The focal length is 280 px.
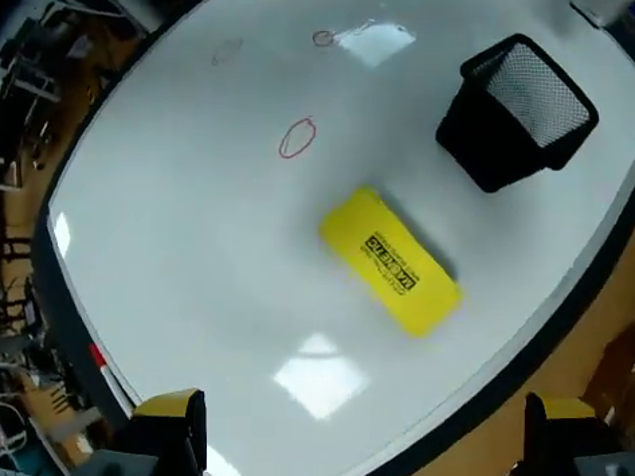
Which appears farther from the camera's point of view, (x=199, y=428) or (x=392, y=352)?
(x=392, y=352)

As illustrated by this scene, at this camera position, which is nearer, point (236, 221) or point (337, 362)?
point (337, 362)

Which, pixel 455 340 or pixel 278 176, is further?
pixel 278 176

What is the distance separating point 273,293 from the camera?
23.3cm

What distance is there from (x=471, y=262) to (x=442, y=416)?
0.463ft

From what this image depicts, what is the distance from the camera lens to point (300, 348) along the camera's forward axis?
0.23 metres

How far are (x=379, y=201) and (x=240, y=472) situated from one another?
31.9 centimetres

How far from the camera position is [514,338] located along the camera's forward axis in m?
0.19

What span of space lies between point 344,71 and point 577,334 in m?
1.37

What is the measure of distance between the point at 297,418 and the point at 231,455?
10.6cm

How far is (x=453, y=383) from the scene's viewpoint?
0.20 m

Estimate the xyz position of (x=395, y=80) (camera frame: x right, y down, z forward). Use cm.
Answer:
(6.5, -14.9, 22.7)

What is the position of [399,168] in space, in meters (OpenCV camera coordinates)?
(0.065, -0.058, 0.221)

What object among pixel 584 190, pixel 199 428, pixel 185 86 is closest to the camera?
pixel 199 428

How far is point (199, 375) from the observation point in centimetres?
24.3

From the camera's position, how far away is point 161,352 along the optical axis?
0.25 meters

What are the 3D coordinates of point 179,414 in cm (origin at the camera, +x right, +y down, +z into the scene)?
(-4.7, 5.3, 7.0)

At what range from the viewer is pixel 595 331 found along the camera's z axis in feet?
2.55

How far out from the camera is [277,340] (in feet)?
0.76

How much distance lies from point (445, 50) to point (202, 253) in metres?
0.31

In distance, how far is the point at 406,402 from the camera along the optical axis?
0.675 ft

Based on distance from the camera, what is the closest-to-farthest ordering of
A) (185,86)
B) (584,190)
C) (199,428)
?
(199,428) → (584,190) → (185,86)

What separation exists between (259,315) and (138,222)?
174 millimetres
